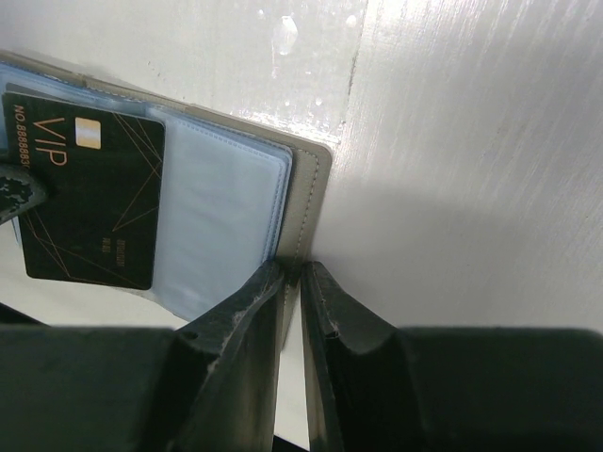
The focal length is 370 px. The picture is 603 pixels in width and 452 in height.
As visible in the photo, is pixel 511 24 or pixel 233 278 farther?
pixel 233 278

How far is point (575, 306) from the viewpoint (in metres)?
0.119

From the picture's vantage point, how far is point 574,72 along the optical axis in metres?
0.095

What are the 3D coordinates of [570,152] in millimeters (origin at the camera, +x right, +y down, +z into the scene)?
(76, -20, 102)

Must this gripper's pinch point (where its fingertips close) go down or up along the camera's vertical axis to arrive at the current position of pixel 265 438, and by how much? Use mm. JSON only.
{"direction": "down", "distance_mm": 32}

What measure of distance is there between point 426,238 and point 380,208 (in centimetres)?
1.9

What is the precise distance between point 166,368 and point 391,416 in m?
0.022

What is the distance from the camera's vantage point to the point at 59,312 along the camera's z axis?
0.225 meters

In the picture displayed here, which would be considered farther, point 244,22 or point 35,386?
point 244,22

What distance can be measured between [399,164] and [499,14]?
4.7 centimetres

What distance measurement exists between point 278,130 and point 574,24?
8.6 cm

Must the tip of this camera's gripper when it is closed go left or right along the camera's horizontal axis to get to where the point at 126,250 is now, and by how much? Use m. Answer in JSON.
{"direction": "left", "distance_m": 0.072}

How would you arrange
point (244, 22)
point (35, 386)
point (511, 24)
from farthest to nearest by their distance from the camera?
point (244, 22), point (511, 24), point (35, 386)

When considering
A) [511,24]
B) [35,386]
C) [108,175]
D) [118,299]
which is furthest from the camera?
[118,299]

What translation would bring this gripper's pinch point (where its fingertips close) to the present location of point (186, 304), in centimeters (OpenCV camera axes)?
(-5.0, 1.9, 2.3)

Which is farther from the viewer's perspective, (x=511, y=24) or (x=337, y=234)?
(x=337, y=234)

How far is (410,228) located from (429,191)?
0.015 m

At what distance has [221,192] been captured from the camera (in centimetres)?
14.0

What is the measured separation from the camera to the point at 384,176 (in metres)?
0.123

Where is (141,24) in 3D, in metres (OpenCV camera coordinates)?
(-0.056, -0.071, 0.131)

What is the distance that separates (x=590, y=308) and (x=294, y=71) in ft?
0.400

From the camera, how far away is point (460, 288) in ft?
0.426

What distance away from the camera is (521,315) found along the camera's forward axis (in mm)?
126

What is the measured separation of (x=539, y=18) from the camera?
9.3 cm

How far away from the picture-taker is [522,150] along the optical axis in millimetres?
106

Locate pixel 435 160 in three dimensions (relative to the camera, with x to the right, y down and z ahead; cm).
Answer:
(4.3, -2.0, 11.5)

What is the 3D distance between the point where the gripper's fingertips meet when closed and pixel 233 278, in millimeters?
26
